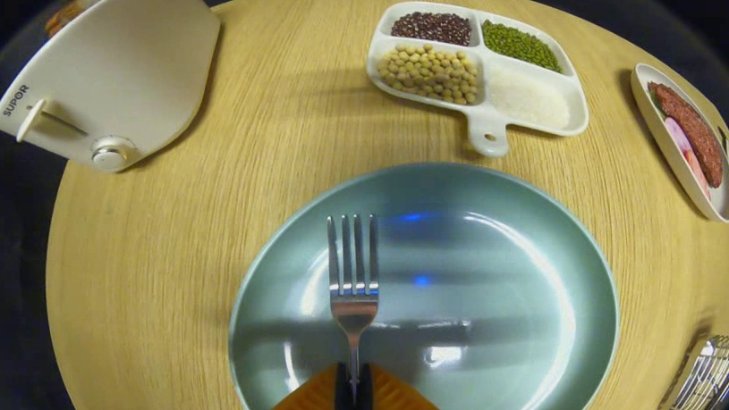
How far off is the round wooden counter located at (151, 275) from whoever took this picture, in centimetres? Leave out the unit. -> 17.4
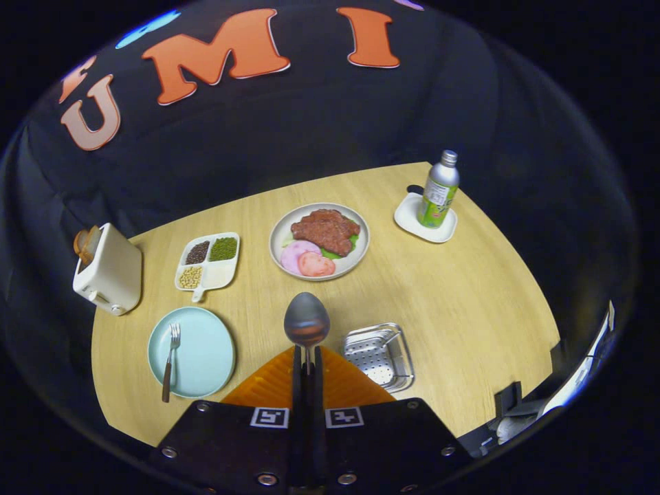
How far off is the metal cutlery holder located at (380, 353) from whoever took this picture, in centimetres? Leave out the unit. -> 29.7
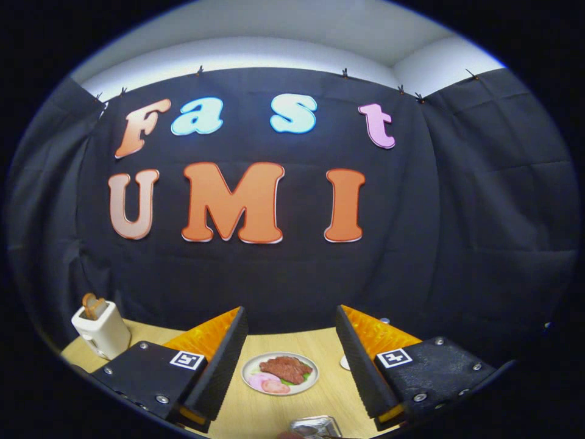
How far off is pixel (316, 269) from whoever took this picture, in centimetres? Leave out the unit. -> 69.3
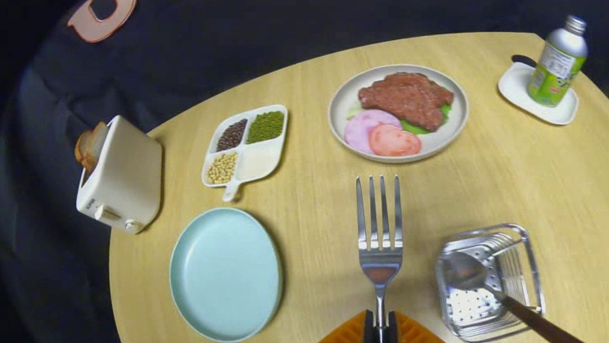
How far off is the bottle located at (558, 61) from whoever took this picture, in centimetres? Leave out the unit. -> 20.2
